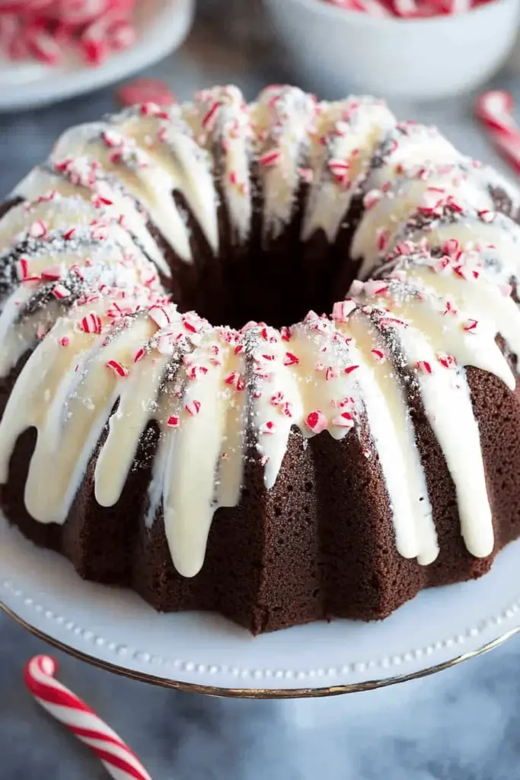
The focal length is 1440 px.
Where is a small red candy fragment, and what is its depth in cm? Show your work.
Location: (145, 93)
Edge pixels: (117, 92), (174, 96)
Apparent size = √((174 − 117)² + (96 − 92)²) = 57 px
Physical size ≈ 2.8 cm
Depth = focal length × physical size / apparent size = 1440 × 2.8 / 57 = 70.7 cm
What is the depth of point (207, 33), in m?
0.747
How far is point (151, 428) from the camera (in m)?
0.451
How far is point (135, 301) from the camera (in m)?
0.476
